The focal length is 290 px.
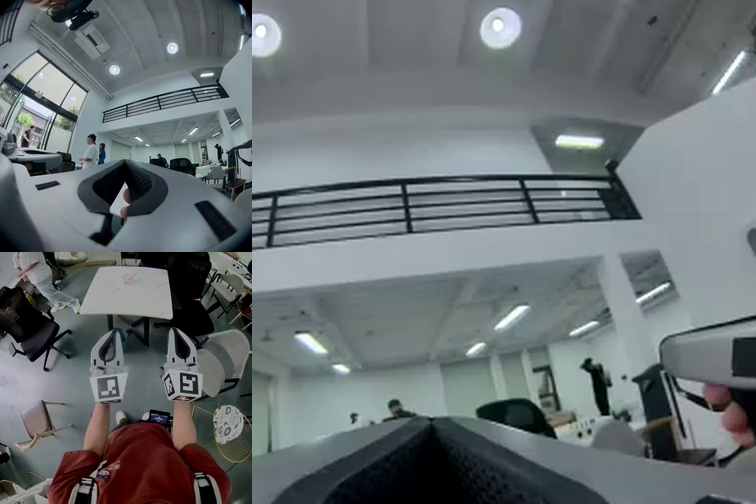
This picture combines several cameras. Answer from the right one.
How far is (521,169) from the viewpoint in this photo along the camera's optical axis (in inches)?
156.96

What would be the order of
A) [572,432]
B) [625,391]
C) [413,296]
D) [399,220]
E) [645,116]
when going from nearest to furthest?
[399,220] < [413,296] < [572,432] < [645,116] < [625,391]

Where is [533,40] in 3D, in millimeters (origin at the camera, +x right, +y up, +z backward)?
(633, 3460, -4455)

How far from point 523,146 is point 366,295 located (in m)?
2.98

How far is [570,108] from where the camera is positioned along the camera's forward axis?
474.4 cm

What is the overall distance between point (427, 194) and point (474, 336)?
3677 mm

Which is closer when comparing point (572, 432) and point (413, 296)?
point (413, 296)

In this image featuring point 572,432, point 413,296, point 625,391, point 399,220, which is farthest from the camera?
point 625,391

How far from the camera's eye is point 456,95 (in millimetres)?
4063

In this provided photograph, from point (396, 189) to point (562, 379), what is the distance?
21.205 feet

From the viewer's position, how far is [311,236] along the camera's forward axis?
258.7cm

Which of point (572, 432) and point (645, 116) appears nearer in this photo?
point (572, 432)

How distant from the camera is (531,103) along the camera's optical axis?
176.25 inches

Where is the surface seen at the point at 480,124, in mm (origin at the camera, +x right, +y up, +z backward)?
(-288, 1870, -4209)

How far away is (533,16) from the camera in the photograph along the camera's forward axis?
410.5 centimetres

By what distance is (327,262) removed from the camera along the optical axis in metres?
2.28

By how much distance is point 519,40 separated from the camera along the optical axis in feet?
14.43

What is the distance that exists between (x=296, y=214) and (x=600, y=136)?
575.5 cm

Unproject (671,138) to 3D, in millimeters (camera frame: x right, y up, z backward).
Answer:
(1991, 1319, -3352)

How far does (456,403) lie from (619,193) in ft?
17.92

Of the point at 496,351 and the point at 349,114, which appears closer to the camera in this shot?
the point at 349,114

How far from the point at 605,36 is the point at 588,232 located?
13.100 ft

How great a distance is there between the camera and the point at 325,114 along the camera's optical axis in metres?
3.21
